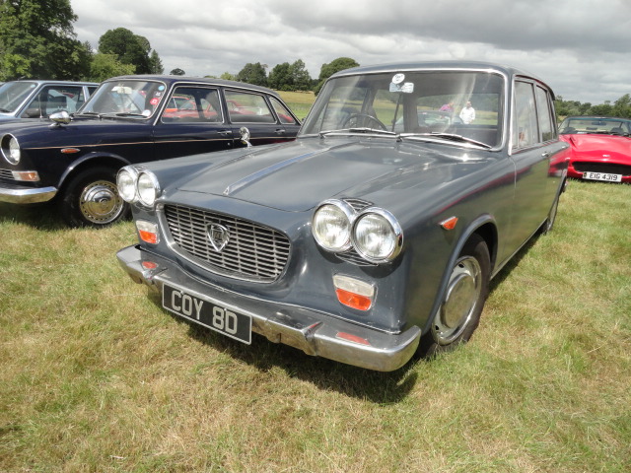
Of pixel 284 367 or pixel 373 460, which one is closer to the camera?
pixel 373 460

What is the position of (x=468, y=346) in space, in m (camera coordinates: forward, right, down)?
(2.59, 0.92, 0.66)

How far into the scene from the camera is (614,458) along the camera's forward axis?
1815 mm

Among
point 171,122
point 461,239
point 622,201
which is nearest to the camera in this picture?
point 461,239

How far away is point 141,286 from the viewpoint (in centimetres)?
322

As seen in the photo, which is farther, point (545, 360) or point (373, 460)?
point (545, 360)

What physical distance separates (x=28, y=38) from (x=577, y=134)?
1312 inches

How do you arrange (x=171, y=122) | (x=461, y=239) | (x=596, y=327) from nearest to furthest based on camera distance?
(x=461, y=239), (x=596, y=327), (x=171, y=122)

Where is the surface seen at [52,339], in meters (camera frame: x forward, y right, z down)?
(2.52, -1.53, 0.60)

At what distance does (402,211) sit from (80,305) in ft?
7.70

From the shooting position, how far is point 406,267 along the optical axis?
1.77 m

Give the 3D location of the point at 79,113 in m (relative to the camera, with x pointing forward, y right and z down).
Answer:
(5.09, -2.77, -1.44)

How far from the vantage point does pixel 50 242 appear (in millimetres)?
4059

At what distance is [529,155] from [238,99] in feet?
12.5

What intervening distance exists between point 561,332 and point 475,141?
1.35 metres

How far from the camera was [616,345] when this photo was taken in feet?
8.88

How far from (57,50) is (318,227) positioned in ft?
127

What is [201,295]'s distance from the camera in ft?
6.88

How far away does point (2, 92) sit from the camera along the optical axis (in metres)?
7.66

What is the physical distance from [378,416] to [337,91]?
2453mm

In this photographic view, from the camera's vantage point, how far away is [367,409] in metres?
2.06

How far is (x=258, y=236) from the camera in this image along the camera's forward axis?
6.73ft

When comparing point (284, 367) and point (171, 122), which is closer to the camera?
point (284, 367)
